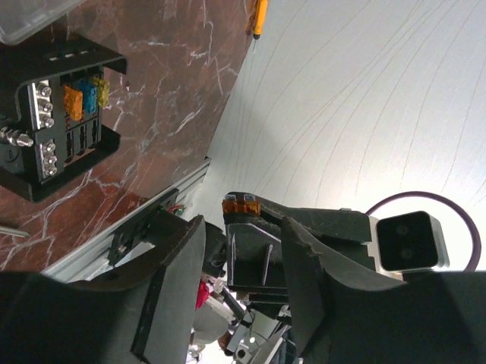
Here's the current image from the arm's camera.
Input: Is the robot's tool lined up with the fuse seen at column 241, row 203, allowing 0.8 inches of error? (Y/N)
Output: Y
